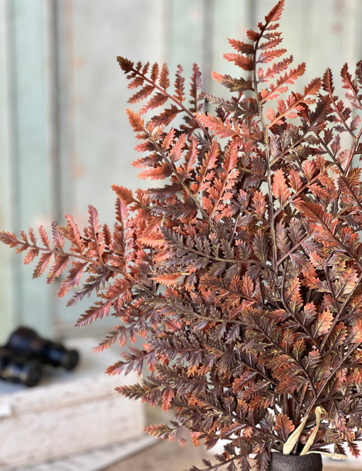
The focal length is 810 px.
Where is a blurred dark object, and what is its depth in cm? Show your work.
Position in the image: (41, 348)
Opposite edges: (9, 336), (77, 363)
Size in the image = sqrt((77 - 9)^2 + (363 - 336)^2) = 73 px
Actual size: about 8.5 cm
Distance from the camera = focal length * actual size / size in the image = 810 * 8.5 / 73 = 94.3 cm
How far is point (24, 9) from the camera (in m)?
1.114
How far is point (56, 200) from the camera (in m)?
1.183
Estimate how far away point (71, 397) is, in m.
0.926
